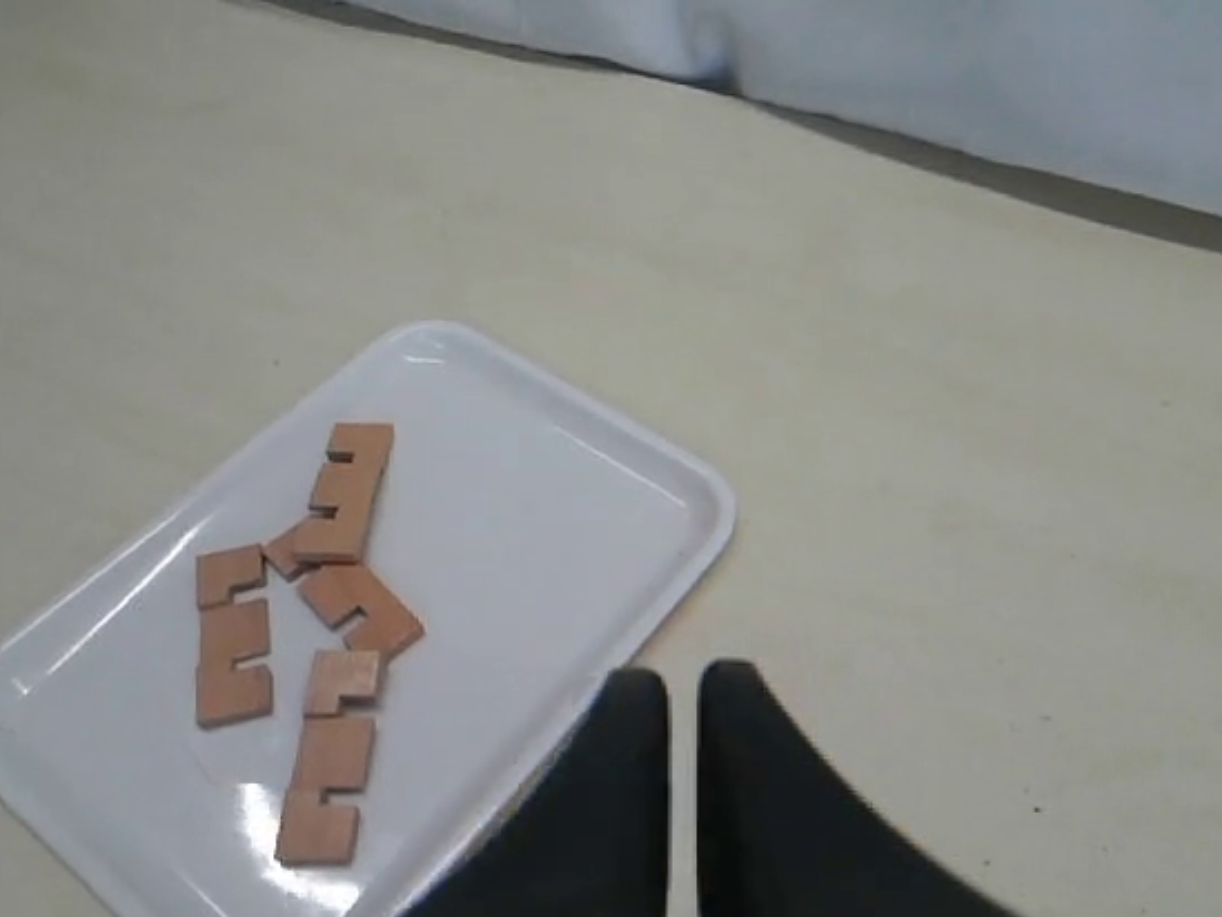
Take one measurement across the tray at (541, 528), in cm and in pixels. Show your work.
True size ≈ 26.1 cm
Edge pixels: (91, 888), (584, 396)
Size in the image = √((584 − 91)² + (888 − 396)²) = 697 px
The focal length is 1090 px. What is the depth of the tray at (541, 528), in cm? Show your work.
Depth = focal length × true size ÷ size in the image = 1090 × 26.1 ÷ 697 = 40.8 cm
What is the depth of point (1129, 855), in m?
0.37
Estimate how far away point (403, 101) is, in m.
0.64
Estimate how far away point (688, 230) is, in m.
0.57
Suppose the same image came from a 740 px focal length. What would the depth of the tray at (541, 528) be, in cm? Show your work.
Depth = focal length × true size ÷ size in the image = 740 × 26.1 ÷ 697 = 27.7 cm
